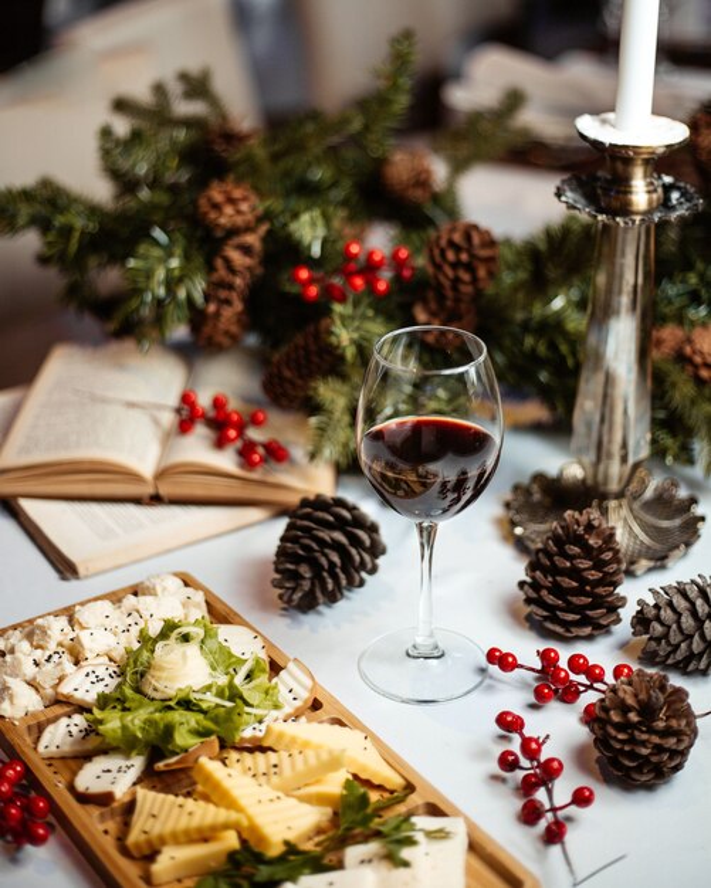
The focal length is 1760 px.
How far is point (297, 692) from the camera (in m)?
0.990
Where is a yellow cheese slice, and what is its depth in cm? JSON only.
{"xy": [337, 739], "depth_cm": 94.3}
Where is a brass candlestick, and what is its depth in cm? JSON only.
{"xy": [618, 356], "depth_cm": 112.9}
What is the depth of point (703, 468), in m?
1.256
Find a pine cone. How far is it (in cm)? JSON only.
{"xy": [576, 578], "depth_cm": 106.3}
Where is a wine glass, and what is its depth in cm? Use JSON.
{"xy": [427, 485], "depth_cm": 98.5}
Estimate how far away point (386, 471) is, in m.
0.989
